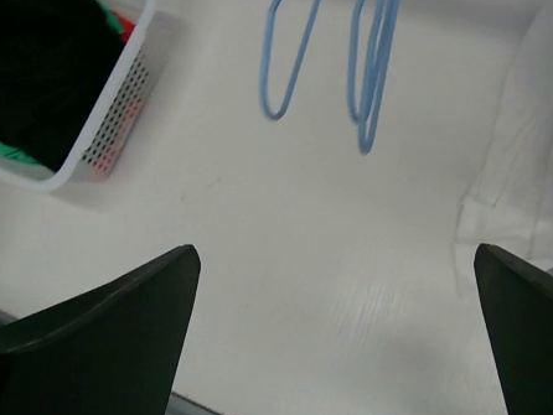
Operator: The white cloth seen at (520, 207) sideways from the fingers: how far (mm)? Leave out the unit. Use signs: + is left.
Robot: -192
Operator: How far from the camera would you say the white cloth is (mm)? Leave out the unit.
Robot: 509
